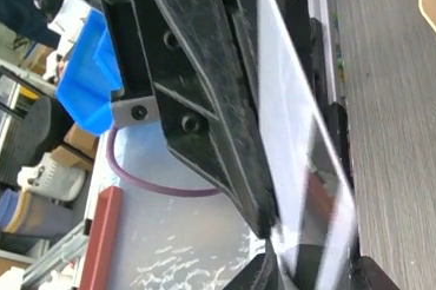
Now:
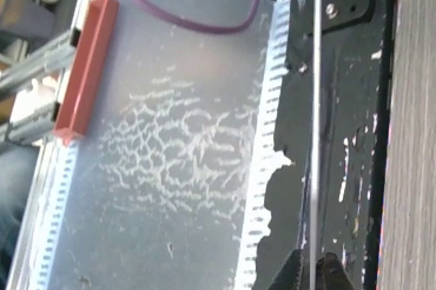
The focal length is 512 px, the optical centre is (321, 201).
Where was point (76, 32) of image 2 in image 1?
[87, 222]
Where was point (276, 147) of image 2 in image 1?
hidden
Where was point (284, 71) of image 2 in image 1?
hidden
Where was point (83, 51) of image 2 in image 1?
[94, 237]
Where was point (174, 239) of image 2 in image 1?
out of view
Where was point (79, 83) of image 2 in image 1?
[93, 266]
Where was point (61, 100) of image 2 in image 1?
[78, 285]
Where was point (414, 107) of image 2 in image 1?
[377, 230]
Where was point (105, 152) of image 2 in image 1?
out of view
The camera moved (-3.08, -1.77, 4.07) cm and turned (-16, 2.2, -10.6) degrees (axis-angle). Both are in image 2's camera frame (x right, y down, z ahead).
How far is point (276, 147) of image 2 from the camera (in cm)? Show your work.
Same point in image 1: hidden, so can't triangulate
Depth ≈ 43.6 cm
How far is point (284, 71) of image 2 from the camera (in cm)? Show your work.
Same point in image 1: hidden, so can't triangulate
Depth ≈ 45.7 cm
